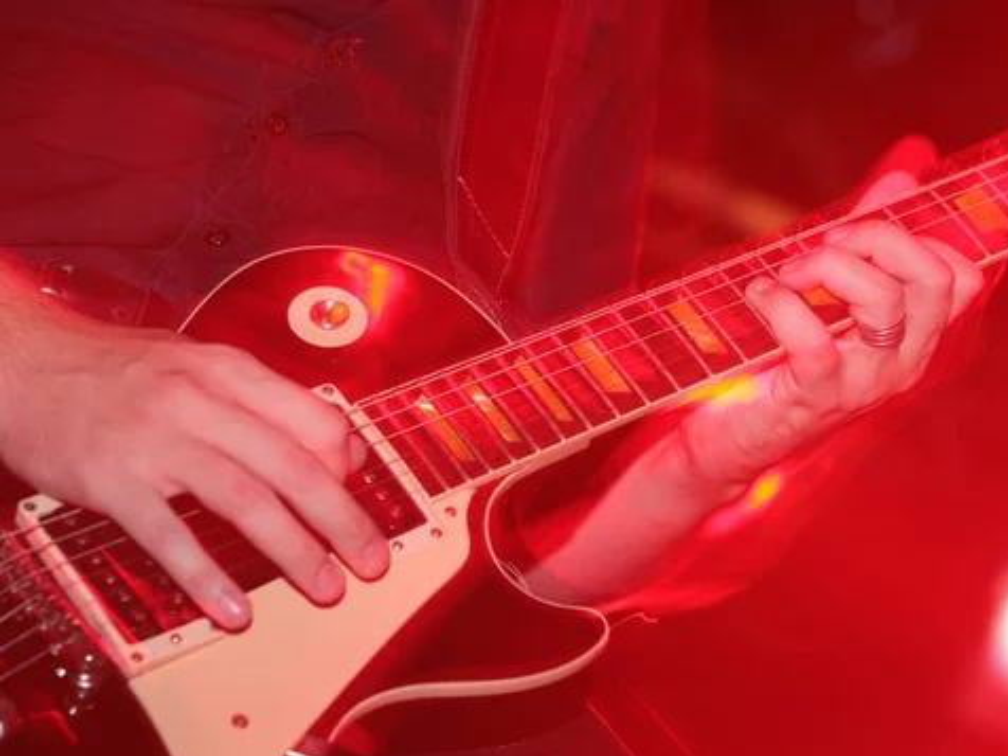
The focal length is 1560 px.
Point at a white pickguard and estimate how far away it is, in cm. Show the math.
Pixel: (289, 666)
Edge pixels: (170, 754), (471, 500)
Size in pixels = sqrt((471 - 170)^2 + (754 - 500)^2) = 394 px
Physical size: about 18.0 cm
Depth = focal length * physical size / size in pixels = 1560 * 18.0 / 394 = 71.3 cm
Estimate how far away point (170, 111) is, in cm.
93.2
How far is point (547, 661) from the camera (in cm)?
79.3
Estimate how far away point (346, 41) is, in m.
0.962
